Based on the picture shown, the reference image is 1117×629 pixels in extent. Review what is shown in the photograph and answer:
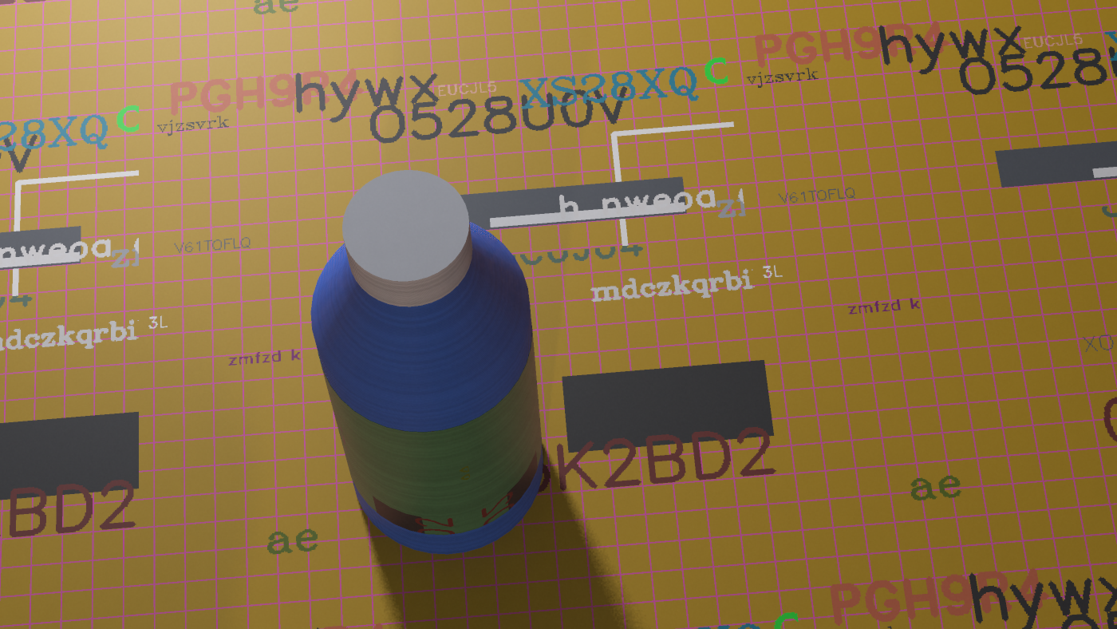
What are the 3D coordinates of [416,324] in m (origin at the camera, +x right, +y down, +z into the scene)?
(-0.034, 0.002, 0.581)

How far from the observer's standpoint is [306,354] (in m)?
0.71

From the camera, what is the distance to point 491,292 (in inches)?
23.28

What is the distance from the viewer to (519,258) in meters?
0.73

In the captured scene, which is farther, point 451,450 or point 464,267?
point 451,450

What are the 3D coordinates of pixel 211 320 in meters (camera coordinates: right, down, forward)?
(-0.104, 0.002, 0.720)

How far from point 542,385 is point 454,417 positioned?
106 millimetres

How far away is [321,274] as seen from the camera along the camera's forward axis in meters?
0.61

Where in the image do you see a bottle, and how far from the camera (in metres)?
(430,366), 0.588 metres

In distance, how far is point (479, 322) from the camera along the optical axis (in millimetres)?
589

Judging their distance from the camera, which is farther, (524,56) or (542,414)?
(524,56)

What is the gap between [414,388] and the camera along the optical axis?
0.59 meters

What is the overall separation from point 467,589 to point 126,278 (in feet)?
0.47

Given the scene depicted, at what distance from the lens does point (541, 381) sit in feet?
2.32

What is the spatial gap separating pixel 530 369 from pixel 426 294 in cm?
6.2

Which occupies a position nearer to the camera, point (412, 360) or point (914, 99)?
point (412, 360)

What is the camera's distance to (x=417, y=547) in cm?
68.3

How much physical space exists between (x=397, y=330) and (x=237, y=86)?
0.20 meters
